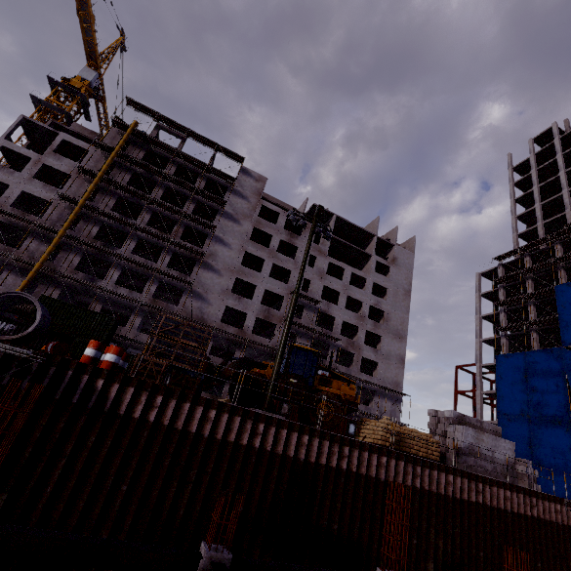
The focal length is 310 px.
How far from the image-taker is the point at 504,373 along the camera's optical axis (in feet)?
132

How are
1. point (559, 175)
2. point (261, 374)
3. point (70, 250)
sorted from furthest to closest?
1. point (559, 175)
2. point (70, 250)
3. point (261, 374)

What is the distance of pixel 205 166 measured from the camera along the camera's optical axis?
1649 inches

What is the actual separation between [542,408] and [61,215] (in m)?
57.5

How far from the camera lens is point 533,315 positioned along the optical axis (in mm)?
41389

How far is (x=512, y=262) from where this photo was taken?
47.9m

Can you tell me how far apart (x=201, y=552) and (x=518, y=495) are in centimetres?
1765

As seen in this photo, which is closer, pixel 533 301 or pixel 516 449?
pixel 516 449

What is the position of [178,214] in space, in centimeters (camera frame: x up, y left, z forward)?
(868, 1314, 3874)

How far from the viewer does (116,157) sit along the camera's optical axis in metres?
38.5

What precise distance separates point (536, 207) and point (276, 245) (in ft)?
147

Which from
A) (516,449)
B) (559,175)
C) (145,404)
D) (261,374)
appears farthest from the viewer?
(559,175)

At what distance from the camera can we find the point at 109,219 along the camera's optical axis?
118 feet

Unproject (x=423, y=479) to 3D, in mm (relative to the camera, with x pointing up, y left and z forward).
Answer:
(-9059, -6414, 14217)

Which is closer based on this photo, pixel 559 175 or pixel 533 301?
pixel 533 301

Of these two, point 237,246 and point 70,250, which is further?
point 237,246

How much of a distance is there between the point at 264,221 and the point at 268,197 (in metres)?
13.3

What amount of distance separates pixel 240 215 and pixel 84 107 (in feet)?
114

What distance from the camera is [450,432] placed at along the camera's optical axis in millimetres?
17600

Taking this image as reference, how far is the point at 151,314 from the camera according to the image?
3454cm

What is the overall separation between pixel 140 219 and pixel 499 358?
163ft

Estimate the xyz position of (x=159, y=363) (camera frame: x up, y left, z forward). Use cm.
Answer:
(-308, 493, 1227)

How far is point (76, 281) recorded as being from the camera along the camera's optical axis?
32275mm
